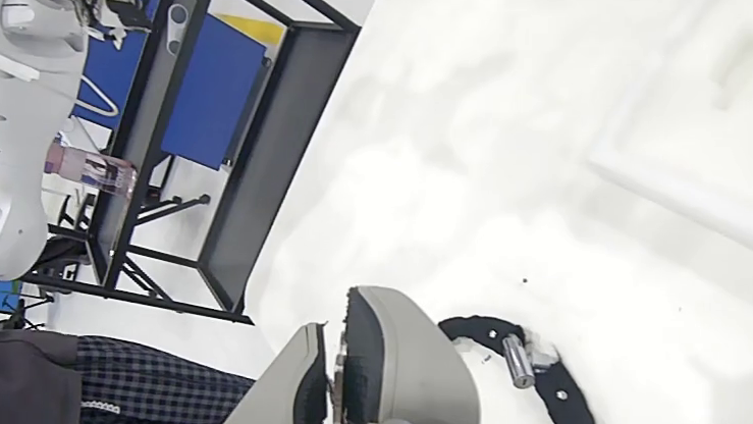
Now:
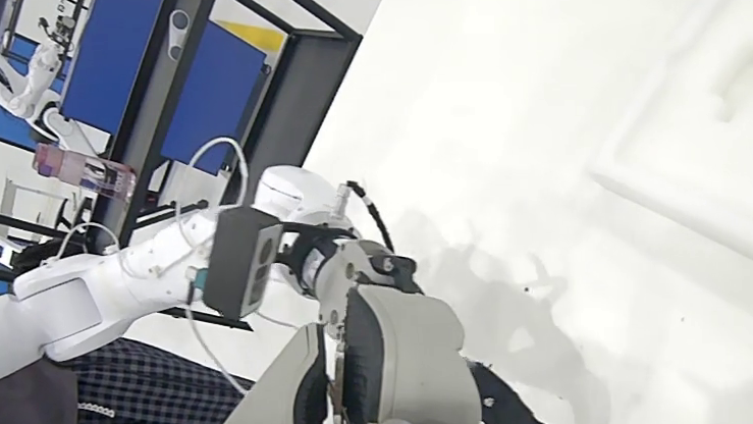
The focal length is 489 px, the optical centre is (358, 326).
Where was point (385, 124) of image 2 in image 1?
[383, 117]
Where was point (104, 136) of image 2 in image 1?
[105, 131]
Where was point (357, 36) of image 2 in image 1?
[355, 27]
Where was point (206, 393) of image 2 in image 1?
[208, 390]
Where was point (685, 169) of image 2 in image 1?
[681, 158]
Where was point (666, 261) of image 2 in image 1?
[664, 251]
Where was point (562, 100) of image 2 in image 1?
[560, 90]
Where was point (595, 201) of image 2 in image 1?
[593, 191]
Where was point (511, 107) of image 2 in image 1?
[508, 97]
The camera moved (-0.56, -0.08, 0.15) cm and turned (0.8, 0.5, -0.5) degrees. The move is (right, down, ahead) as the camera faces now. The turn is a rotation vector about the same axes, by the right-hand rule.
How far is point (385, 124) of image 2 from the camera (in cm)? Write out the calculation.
In image 1: (383, 117)
Lens distortion: small
Without the rotation = (383, 117) rotated by (-0.8, -0.5, 0.5) degrees = (380, 125)
Disparity in x = 380 - 385 = -5 px, too small to triangulate
Depth ≈ 66.0 cm
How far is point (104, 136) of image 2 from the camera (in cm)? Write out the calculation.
In image 1: (105, 131)
Lens distortion: small
Without the rotation = (105, 131) rotated by (-0.8, -0.5, 0.5) degrees = (103, 136)
Disparity in x = 103 - 104 = -1 px, too small to triangulate
Depth ≈ 199.3 cm
